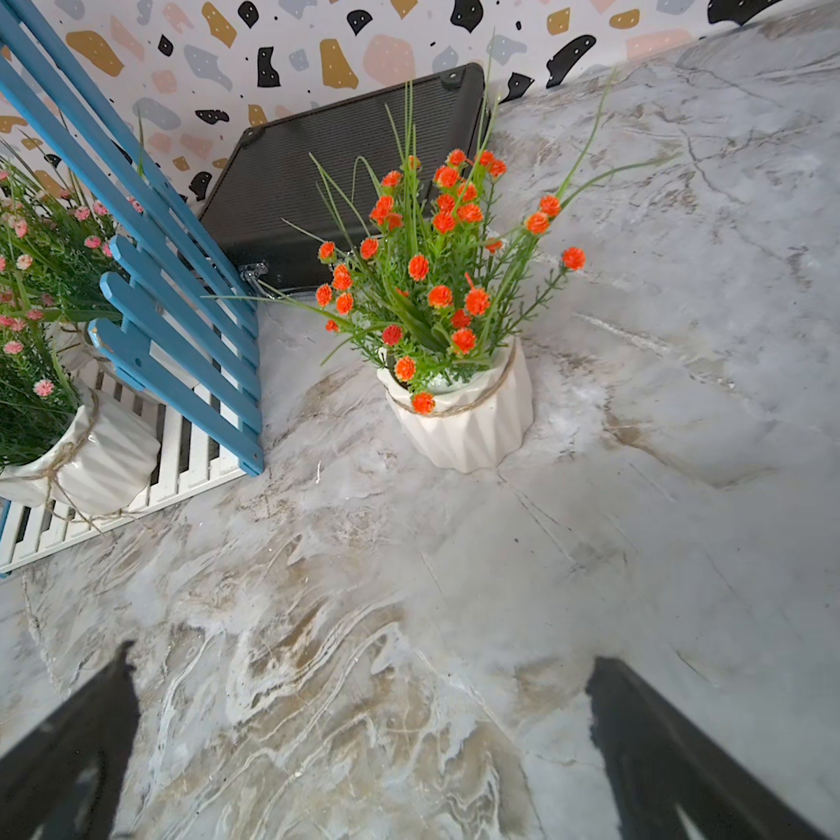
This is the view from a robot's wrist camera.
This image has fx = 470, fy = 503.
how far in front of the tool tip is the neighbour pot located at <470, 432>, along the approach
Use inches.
Roughly 7.2 in.

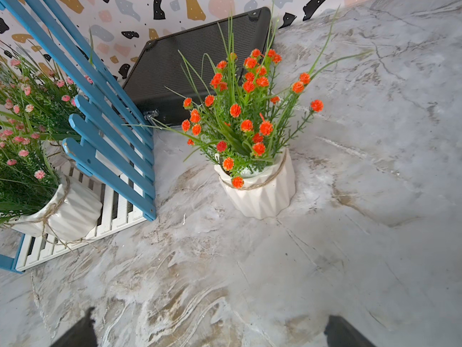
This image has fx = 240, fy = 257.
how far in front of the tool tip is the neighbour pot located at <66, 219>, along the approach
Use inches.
Roughly 9.6 in.

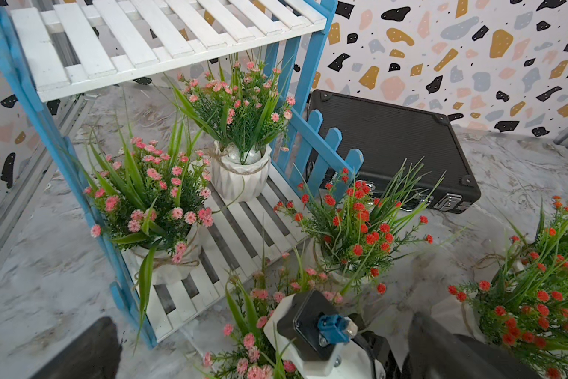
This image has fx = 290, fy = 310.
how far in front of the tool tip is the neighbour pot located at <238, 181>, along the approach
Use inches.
Roughly 11.8 in.

